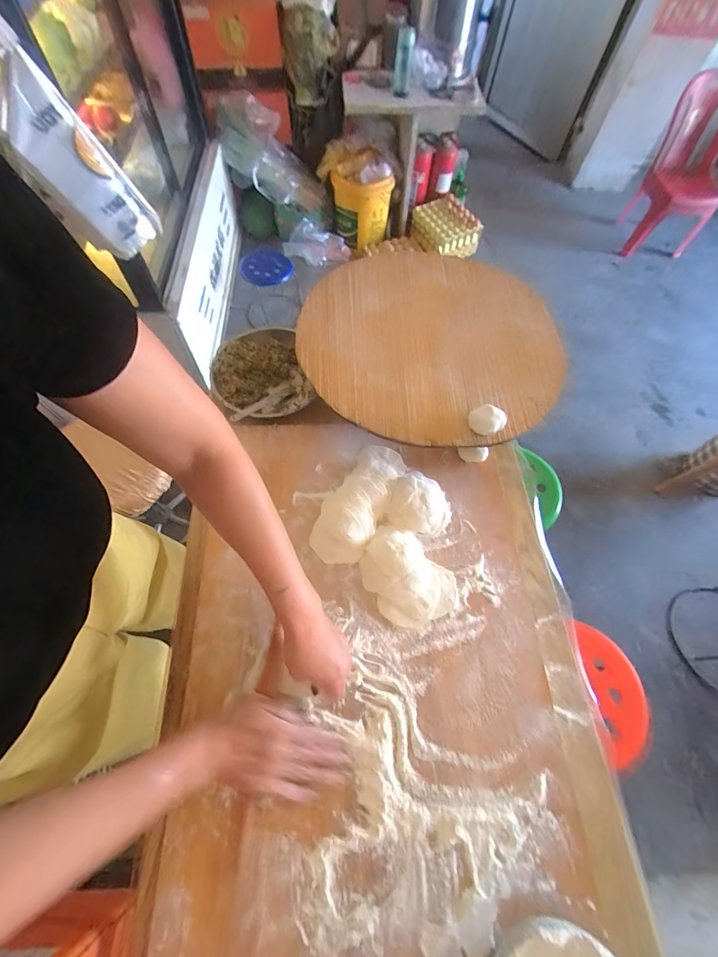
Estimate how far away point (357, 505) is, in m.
0.60
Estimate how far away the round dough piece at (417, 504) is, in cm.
61.7
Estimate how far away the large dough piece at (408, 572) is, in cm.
56.2
